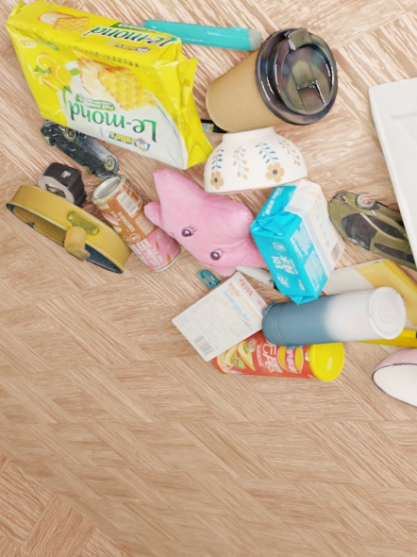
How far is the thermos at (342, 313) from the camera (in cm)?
112.7
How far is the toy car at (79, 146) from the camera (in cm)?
114.8
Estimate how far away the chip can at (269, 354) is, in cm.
128.8
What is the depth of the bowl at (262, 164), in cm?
94.4
